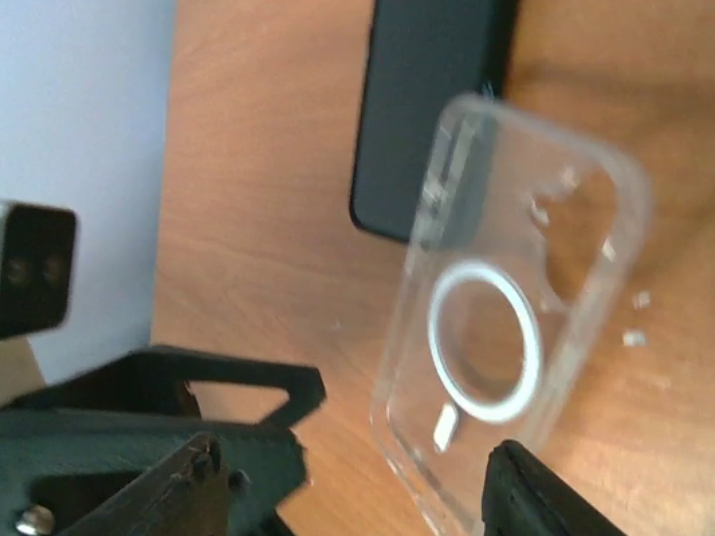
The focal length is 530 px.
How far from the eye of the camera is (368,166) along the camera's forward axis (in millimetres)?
237

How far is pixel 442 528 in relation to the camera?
21.0 cm

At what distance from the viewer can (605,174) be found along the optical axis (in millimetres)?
160

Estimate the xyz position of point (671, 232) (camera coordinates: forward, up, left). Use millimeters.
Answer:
(144, 10, -86)

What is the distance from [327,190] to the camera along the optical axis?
0.936ft

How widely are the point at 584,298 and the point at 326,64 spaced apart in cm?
19.5

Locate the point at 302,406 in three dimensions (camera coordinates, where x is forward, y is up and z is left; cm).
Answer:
(20.7, -5.5, 2.2)

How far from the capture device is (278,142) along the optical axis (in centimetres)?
33.3

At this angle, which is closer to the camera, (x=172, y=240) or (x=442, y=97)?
(x=442, y=97)

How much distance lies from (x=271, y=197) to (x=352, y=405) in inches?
5.83

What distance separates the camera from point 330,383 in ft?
0.92

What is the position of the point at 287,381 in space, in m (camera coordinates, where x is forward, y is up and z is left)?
(0.206, -0.045, 0.028)

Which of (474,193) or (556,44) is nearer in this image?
(556,44)

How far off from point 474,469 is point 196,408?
116mm

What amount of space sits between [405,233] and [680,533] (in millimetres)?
134

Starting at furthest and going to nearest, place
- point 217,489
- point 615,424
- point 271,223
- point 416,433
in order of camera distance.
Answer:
point 271,223
point 416,433
point 615,424
point 217,489

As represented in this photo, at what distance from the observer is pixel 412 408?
8.94 inches

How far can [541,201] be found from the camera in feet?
0.58

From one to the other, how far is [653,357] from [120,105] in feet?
1.94

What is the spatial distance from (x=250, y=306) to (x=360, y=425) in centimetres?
13.9

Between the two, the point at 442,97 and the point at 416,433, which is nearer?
the point at 442,97

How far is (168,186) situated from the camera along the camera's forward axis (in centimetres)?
52.9

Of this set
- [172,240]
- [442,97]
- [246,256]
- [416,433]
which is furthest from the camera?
[172,240]
